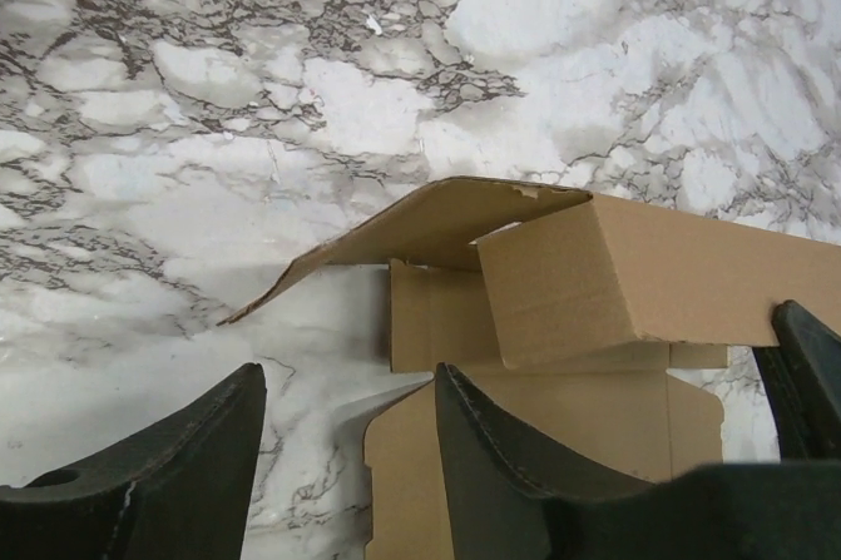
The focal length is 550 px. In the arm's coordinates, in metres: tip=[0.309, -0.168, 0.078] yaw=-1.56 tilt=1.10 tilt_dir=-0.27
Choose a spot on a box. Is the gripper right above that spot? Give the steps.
Box: pixel (570, 291)
Going straight down, the gripper lands at: (270, 379)
Error right in the picture: about 0.064 m
Error up in the picture: about 0.026 m
Picture right, in the arm's axes = (cos(yaw), sin(yaw)) = (cos(-1.56), sin(-1.56)) = (0.011, -1.000)
Picture up, in the arm's axes = (-sin(yaw), cos(yaw)) = (1.000, 0.011)
Move = error right * picture right + error up * picture up = 0.064 * (0.011, -1.000) + 0.026 * (1.000, 0.011) = (0.027, -0.064) m
New position = tip + move = (0.309, -0.168) + (0.027, -0.064) = (0.336, -0.232) m
Distance to move = sqrt(0.027^2 + (-0.064)^2) = 0.069 m
Lined up (within 0.02 m)? 0.069 >= 0.02, so no
